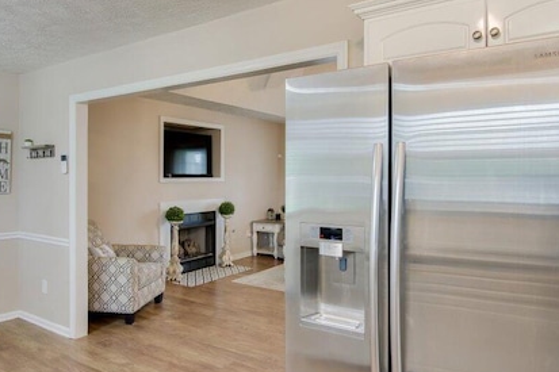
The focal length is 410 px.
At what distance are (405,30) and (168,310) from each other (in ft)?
12.5

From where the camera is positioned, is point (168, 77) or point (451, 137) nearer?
point (451, 137)

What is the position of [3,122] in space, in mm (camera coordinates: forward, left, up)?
(4064, 2807, 647)

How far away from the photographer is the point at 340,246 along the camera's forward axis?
1513 mm

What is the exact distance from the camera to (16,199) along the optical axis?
13.6 ft

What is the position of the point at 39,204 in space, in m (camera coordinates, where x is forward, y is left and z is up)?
(3.96, 2.36, -0.18)

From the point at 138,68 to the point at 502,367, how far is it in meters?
3.02

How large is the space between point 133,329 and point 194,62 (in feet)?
8.55

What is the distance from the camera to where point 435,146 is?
1347mm

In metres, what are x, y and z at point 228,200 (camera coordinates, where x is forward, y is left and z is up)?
(6.98, 0.88, -0.25)

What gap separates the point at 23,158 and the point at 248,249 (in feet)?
13.9

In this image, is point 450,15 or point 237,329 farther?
point 237,329

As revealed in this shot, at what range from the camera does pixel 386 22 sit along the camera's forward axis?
1.79m

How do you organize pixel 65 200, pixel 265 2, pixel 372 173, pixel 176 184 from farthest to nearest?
pixel 176 184, pixel 65 200, pixel 265 2, pixel 372 173

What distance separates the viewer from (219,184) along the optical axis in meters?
6.85

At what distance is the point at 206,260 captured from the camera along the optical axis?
6.53 m

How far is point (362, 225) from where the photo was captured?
1.48 meters

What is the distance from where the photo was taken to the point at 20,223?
4.15 meters

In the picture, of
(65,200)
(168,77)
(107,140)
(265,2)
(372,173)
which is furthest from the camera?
(107,140)

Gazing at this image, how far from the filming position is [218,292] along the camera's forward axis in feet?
17.0

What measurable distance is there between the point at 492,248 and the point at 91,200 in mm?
4599

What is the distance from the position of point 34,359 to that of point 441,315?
10.7 feet

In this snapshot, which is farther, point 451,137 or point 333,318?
point 333,318
